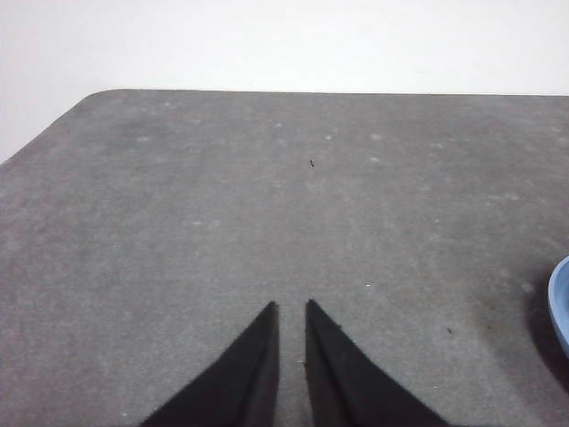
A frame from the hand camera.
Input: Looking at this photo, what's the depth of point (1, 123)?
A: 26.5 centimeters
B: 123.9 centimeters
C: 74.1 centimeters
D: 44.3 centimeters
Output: C
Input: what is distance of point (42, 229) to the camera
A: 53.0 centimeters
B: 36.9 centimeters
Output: B
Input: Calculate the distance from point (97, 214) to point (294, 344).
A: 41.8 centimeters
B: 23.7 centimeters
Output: B
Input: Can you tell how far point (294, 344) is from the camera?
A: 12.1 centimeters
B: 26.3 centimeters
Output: B
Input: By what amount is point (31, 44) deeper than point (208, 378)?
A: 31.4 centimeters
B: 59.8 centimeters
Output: B
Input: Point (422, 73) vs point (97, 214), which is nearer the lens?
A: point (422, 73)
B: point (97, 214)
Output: B
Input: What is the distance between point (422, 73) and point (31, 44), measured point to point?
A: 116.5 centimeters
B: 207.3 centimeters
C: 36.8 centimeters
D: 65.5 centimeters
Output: D
